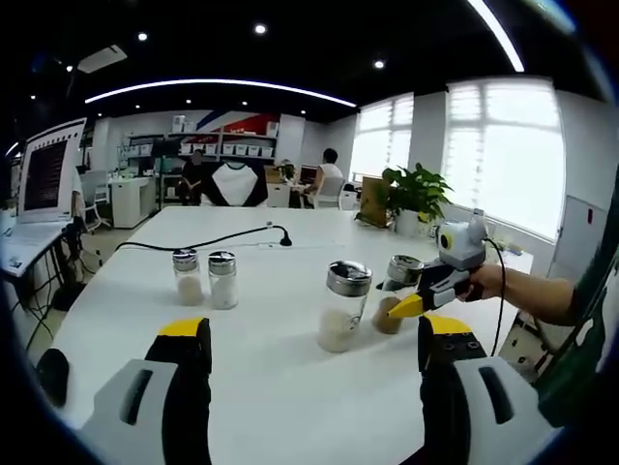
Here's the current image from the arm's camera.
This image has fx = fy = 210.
How far back from the spot at (x=263, y=382) is the spot at (x=428, y=107) along the optical axis in mm? A rough figure will do. 2059 millimeters
distance camera the spot at (x=319, y=200)
Report lengths in mm. A rough figure will do. 2707 millimeters
Measure how far the spot at (x=220, y=353) and the spot at (x=362, y=246) are from each other. Report lengths in mm. A rough figure will do. 577 millimeters
How far back from the lens is the spot at (x=220, y=353) in mm? A rough figure will do. 205 millimeters
